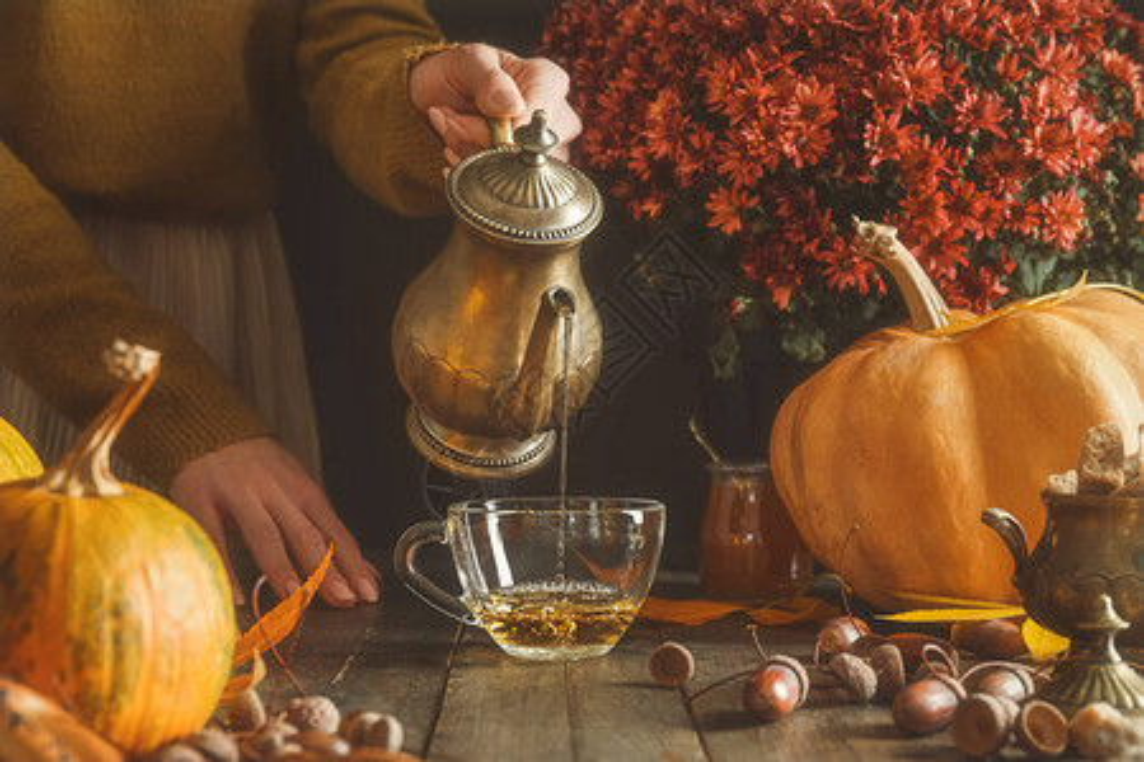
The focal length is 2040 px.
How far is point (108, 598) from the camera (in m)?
0.71
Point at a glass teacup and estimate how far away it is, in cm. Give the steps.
Position in the image: (542, 570)
Endpoints: (397, 570), (654, 570)
Size in the image = 654 - 397 = 257 px
Real size ≈ 11.4 cm
Distance = focal length · real size / size in the image = 2040 · 11.4 / 257 = 90.5 cm
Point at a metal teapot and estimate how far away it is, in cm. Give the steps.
Position in the image: (502, 313)
Endpoints: (471, 476), (540, 110)
Size in the image = √((540 - 471)² + (476 - 110)²) = 372 px
Real size ≈ 17.7 cm
Distance = focal length · real size / size in the image = 2040 · 17.7 / 372 = 97.1 cm
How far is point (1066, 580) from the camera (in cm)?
83.2
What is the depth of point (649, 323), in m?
1.16
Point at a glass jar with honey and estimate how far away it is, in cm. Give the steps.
Position in the image: (748, 537)
Endpoints: (730, 463), (766, 598)
Size in the image = √((766 - 730)² + (598 - 463)²) = 140 px
Real size ≈ 7.2 cm
Distance = focal length · real size / size in the image = 2040 · 7.2 / 140 = 104.9 cm
